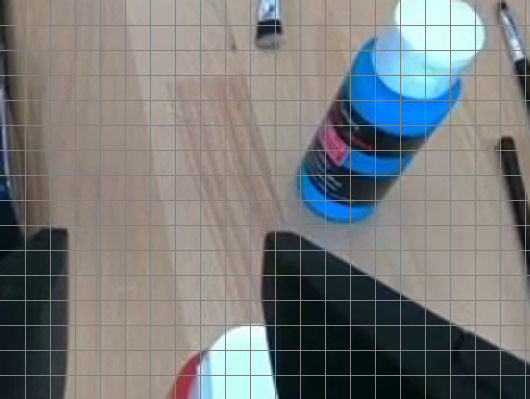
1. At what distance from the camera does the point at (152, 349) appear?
Looks like 276 millimetres.
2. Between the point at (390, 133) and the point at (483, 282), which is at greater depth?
That would be the point at (483, 282).
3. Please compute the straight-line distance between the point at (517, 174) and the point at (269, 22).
Around 119 millimetres, point to point.
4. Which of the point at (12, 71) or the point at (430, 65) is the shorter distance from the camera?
I'd say the point at (430, 65).
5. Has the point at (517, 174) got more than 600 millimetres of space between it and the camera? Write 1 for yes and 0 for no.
0
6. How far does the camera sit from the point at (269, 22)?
It's about 353 millimetres away.
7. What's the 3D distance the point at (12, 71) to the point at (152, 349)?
Roughly 133 millimetres.
